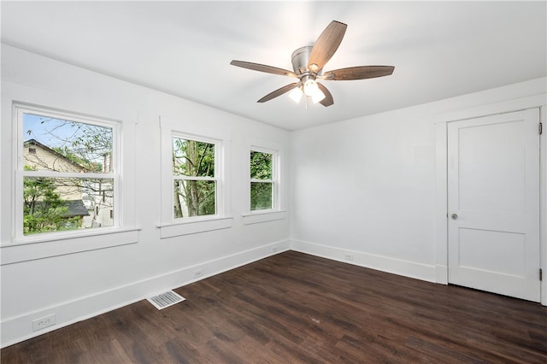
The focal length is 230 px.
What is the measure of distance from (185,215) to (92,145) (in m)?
1.37

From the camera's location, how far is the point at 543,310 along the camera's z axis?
2432mm

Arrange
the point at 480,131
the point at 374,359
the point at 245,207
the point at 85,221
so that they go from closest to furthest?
the point at 374,359
the point at 85,221
the point at 480,131
the point at 245,207

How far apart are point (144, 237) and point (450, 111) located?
428 cm

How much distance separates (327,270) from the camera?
363cm

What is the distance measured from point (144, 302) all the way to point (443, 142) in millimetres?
4294

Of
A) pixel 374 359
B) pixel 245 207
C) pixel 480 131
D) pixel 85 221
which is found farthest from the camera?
pixel 245 207

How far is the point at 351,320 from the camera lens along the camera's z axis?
7.43 feet

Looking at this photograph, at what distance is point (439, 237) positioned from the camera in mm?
3182

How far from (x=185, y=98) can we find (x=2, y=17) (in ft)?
5.46

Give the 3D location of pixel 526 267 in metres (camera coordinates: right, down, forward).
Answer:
(2.93, 0.98, 2.66)

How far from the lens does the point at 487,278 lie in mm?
2867

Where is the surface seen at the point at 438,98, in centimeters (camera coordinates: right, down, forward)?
(223, -113, 312)

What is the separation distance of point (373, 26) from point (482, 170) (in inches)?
98.4

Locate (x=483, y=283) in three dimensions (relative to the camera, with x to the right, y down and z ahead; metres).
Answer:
(2.64, 1.28, 2.89)

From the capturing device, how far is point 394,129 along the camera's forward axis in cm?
358

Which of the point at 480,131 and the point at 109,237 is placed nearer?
the point at 109,237

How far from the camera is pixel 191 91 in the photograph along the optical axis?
2893mm

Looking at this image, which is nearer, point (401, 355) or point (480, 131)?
point (401, 355)

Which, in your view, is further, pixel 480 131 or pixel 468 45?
pixel 480 131

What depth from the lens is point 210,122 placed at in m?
3.44

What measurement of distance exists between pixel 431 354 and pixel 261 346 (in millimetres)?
1348

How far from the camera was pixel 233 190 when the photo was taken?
3785 mm
